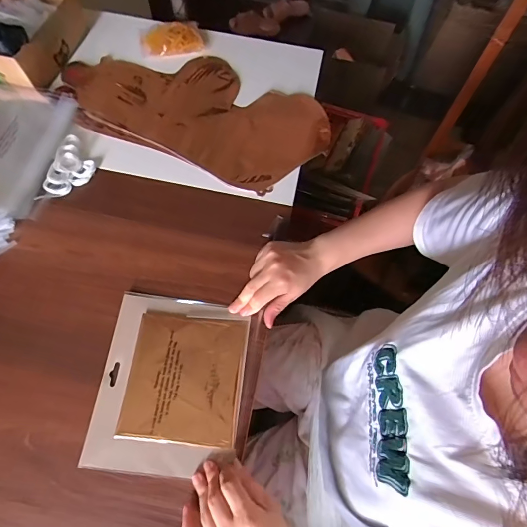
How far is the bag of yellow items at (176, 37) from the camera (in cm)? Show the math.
Edge pixels: (141, 42), (203, 36)
True size ≈ 11.1 cm
Apparent size = √((203 − 141)² + (42 − 36)²) = 62 px
Focal length ≈ 350 px
Depth = focal length × true size / apparent size = 350 × 11.1 / 62 = 62.7 cm
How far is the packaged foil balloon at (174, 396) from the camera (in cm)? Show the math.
Edge pixels: (179, 298), (155, 476)
True size ≈ 21.1 cm
Apparent size = √((179 − 155)² + (476 − 298)²) = 180 px
Depth = focal length × true size / apparent size = 350 × 21.1 / 180 = 41.0 cm
